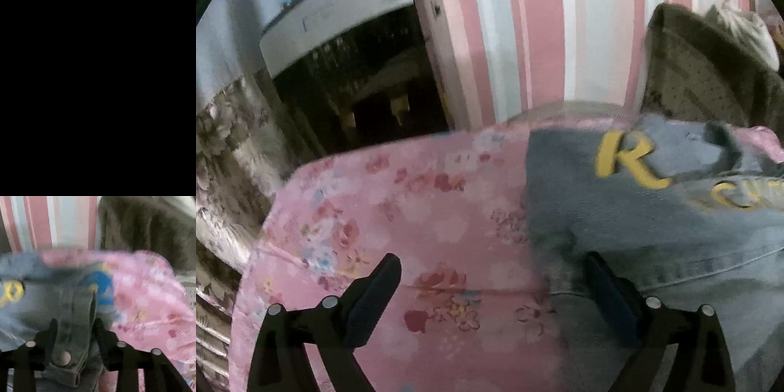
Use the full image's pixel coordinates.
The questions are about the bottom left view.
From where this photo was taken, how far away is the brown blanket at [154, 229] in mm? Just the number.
266

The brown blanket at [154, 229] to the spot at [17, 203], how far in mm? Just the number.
749

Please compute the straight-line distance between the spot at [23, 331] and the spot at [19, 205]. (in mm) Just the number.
769

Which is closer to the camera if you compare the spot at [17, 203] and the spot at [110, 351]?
spot at [110, 351]

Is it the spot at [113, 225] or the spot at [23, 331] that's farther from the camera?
spot at [113, 225]

